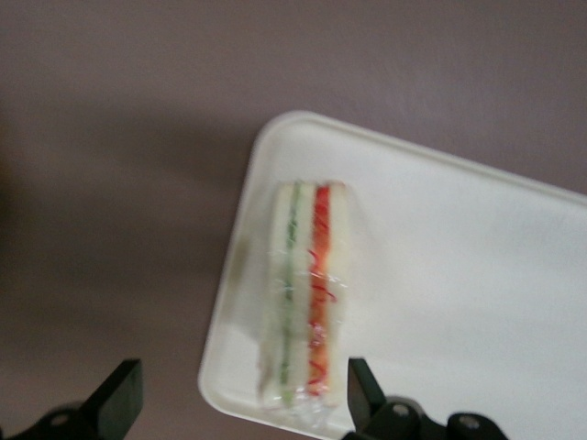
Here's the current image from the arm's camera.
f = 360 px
> Using depth, how far is the sandwich at <306, 292> from the cream tray at <477, 276>, in cm?
14.7
> What's the camera depth reading for the sandwich at <306, 292>, in cm?
22.4
> Tell me the distance between the camera and the cream tray at <477, 276>. Report lengths in cm.
27.9
> Estimate the real-world distance between point <503, 175> and point <381, 49>. Report lengths in cm.
12.6
